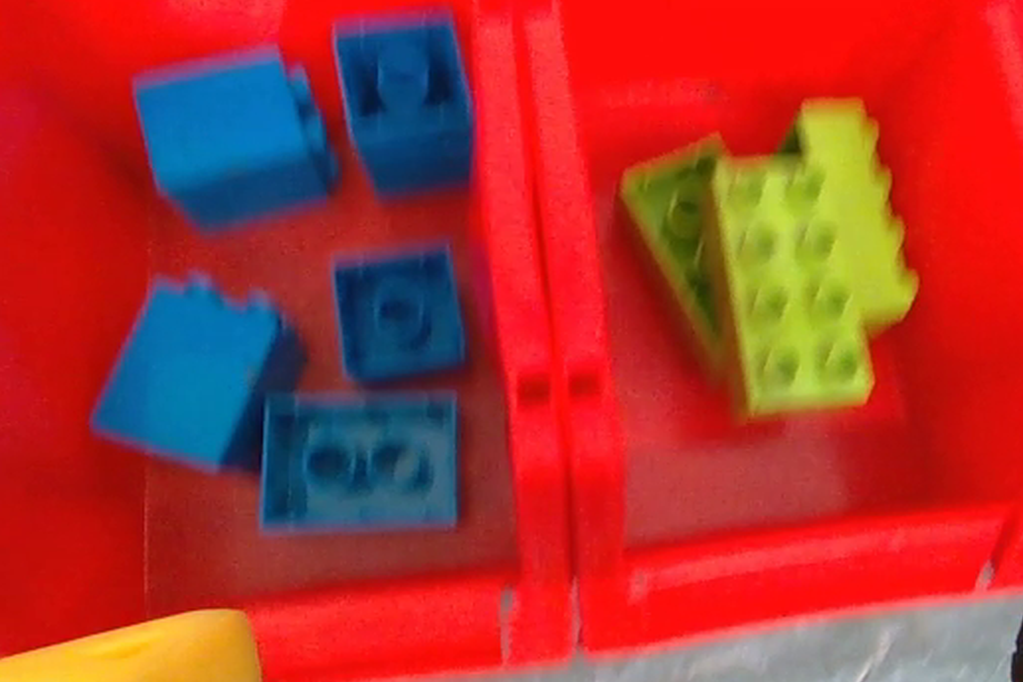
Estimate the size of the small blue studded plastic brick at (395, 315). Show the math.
Actual size ≈ 3.2 cm
Edges: (338, 326), (459, 304)
Size in the image = √((459 - 338)² + (326 - 304)²) = 123 px
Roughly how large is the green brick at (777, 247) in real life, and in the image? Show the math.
Actual size ≈ 6.5 cm
Edges: (760, 161), (809, 407)
Size in the image = √((809 - 760)² + (407 - 161)²) = 251 px
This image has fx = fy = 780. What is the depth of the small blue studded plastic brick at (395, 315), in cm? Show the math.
Distance from the camera = focal length · actual size / size in the image = 780 · 3.2 / 123 = 20.3 cm
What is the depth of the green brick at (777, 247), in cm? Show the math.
Distance from the camera = focal length · actual size / size in the image = 780 · 6.5 / 251 = 20.2 cm
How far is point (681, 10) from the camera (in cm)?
21.2
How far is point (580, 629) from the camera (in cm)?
17.0
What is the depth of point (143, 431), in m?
0.179
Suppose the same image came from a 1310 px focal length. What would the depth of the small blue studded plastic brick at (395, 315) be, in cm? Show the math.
Distance from the camera = focal length · actual size / size in the image = 1310 · 3.2 / 123 = 34.1 cm
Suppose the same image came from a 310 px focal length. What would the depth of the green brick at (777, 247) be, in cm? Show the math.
Distance from the camera = focal length · actual size / size in the image = 310 · 6.5 / 251 = 8.0 cm
